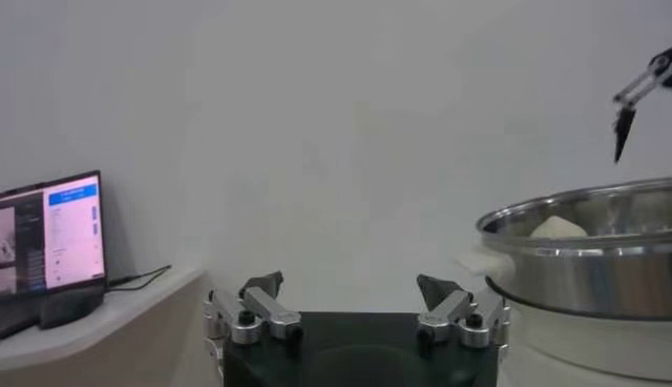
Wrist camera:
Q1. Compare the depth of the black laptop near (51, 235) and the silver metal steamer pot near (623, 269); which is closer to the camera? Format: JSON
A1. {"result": "silver metal steamer pot"}

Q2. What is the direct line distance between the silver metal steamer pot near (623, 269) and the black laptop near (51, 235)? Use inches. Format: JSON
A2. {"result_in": 38.0}

